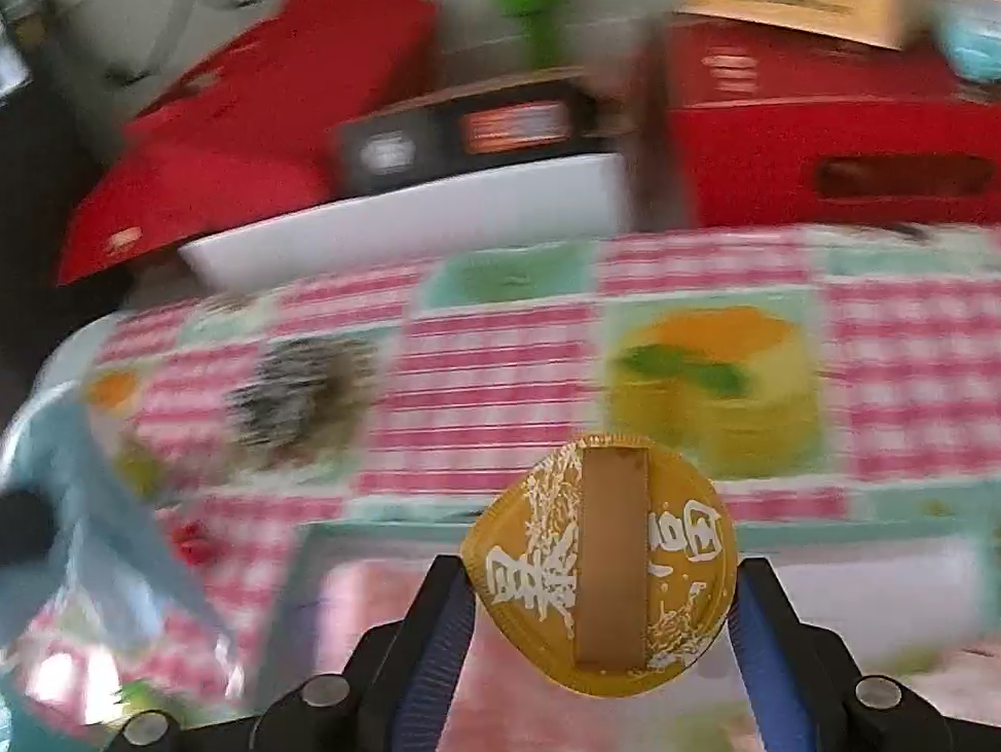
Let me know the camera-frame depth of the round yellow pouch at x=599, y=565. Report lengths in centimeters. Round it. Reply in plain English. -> The distance between the lens and the round yellow pouch at x=599, y=565 is 11 centimeters.
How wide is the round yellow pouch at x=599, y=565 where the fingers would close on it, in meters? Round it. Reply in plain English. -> The real width of the round yellow pouch at x=599, y=565 is roughly 0.05 meters.
